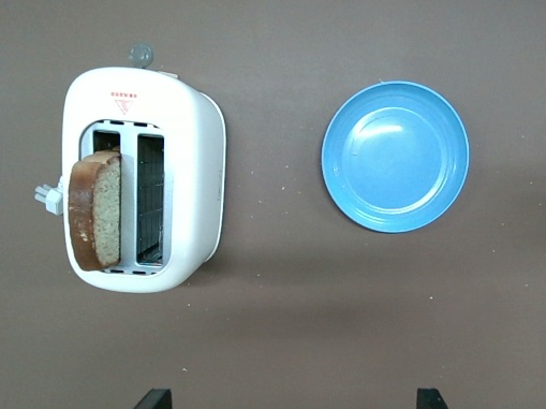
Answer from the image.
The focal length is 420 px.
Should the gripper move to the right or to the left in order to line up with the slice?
left
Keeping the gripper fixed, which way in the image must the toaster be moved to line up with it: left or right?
right
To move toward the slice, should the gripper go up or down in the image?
up
